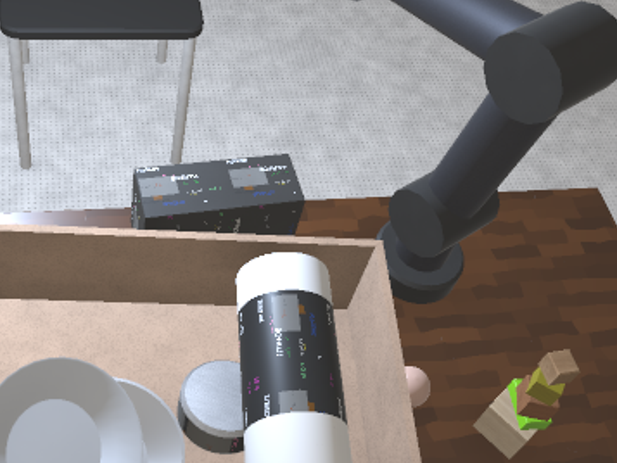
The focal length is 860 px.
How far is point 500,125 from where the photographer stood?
0.743m

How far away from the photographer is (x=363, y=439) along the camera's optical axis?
0.841 meters

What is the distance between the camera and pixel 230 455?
80.4 cm

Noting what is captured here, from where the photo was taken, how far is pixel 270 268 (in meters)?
0.776

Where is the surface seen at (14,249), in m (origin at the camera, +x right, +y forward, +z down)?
(-0.272, 0.785, 0.017)

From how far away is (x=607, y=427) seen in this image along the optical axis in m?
0.908

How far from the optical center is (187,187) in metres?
0.866

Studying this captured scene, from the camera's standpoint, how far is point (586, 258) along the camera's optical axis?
1040 millimetres

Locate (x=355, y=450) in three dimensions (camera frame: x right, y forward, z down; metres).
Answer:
(0.044, 0.833, 0.208)

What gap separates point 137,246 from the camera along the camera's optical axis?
79.8cm

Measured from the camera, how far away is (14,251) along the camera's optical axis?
78.7cm
